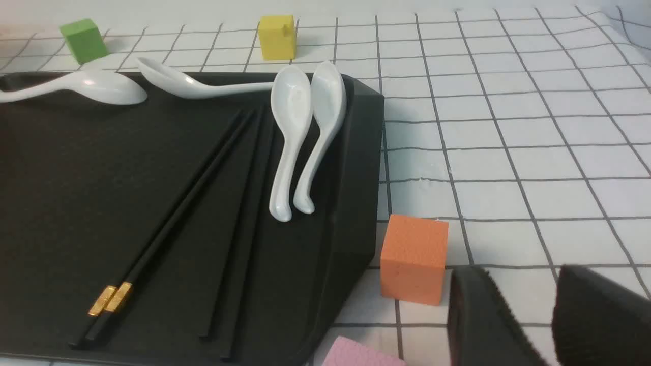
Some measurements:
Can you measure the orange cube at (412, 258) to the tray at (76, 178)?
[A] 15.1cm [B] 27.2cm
[B]

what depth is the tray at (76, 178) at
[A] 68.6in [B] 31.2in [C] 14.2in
[C]

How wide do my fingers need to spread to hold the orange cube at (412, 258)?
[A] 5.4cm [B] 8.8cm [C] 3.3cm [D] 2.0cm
[C]

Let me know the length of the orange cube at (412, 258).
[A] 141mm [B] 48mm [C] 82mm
[B]

